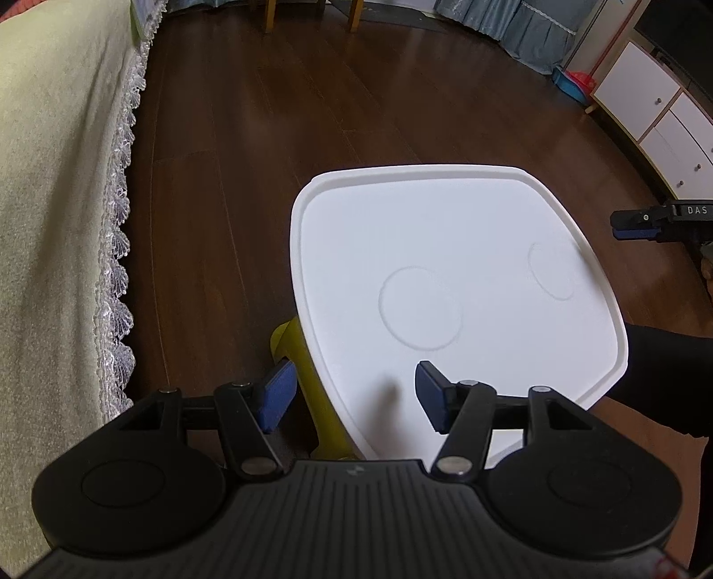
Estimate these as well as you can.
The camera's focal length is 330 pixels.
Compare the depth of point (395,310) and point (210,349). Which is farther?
point (210,349)

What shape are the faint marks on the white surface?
They are round, like circles.

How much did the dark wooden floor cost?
Can't tell from the photo.

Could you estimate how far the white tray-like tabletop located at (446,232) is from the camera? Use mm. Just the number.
207

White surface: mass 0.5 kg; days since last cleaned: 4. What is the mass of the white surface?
Its mass is 0.5 kg.

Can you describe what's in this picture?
A black gripper is held over a white, raised-edge surface with a yellow-green part below it, in a room with a dark wooden floor, a lace-trimmed cover on the left and a white-fronted cabinet at the top right.

